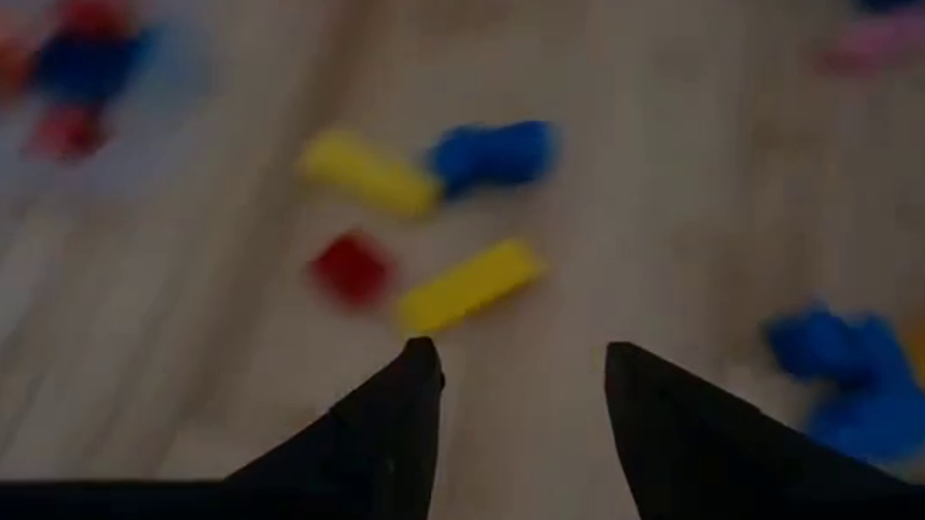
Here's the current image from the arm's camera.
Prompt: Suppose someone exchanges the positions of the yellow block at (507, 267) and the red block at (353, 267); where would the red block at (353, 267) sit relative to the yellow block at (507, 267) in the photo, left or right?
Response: right

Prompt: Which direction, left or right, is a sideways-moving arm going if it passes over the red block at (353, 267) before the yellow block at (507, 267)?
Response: right

